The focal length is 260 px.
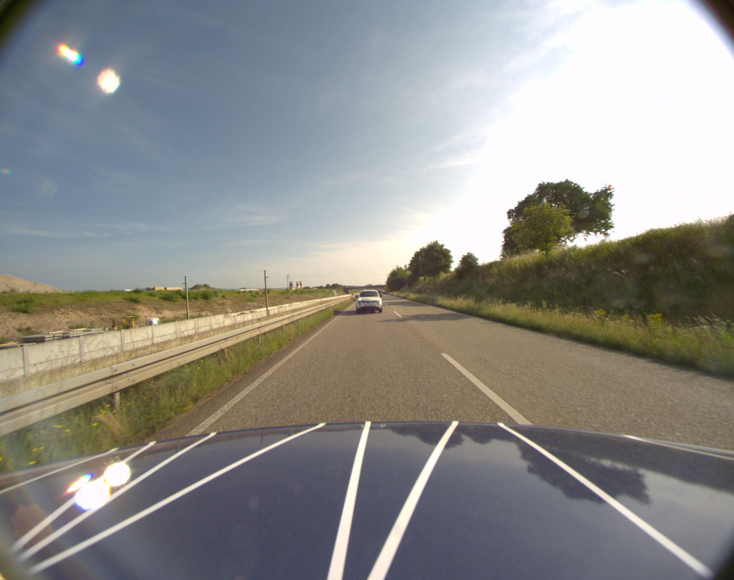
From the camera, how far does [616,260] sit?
1242cm

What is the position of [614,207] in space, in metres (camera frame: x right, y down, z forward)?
(30.63, -10.61, 32.13)

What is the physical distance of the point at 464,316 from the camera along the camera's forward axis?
14.1 metres

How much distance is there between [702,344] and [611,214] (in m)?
38.0

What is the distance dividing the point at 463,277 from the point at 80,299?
2435 inches

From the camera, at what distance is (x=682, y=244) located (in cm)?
1000

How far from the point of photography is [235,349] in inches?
218

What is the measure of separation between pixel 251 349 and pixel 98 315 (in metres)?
55.4

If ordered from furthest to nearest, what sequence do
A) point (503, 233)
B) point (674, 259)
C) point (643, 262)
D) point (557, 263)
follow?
point (503, 233) > point (557, 263) > point (643, 262) > point (674, 259)

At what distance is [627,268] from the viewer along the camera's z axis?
35.3 ft

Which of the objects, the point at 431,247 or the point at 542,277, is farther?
the point at 431,247

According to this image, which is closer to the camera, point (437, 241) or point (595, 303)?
point (595, 303)

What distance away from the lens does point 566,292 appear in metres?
13.0

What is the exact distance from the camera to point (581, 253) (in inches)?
601

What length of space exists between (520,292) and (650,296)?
7.60 meters

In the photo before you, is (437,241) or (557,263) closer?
(557,263)

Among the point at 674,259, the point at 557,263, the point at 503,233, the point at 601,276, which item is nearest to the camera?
the point at 674,259

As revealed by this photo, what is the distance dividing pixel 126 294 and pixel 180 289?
13.3 meters

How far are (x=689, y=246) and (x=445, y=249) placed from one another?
36528 mm

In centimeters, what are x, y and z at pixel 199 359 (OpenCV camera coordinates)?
(-301, 118, 458)

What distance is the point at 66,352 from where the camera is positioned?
14.6 meters

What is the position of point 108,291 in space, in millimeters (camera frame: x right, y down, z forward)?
(-51287, -321, 50748)

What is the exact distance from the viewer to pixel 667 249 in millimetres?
10549
